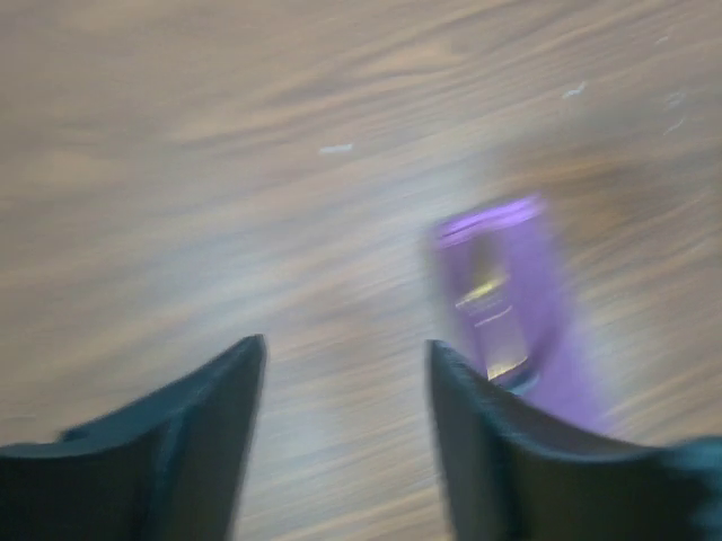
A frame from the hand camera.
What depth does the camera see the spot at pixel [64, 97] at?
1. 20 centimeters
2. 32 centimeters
2. 32 centimeters
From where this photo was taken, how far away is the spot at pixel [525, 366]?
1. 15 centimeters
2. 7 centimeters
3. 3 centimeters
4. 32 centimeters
4. 32 centimeters
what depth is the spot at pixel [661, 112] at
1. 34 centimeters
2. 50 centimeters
1. 34 centimeters
